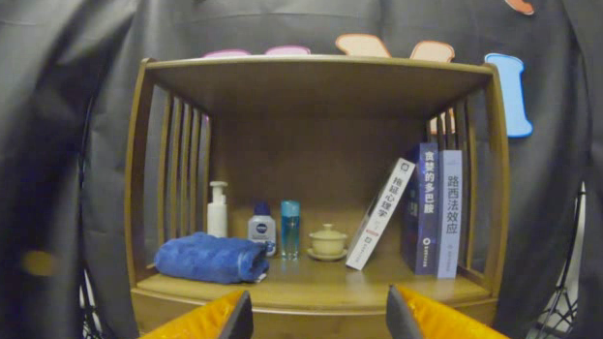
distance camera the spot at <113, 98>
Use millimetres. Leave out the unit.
743
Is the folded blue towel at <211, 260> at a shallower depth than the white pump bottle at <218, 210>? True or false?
true
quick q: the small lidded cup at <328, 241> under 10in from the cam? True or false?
false
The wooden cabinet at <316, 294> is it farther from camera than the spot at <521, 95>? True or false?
false
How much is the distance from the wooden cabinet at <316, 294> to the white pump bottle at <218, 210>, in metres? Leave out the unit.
0.321
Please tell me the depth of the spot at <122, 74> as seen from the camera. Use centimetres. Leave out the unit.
74.9
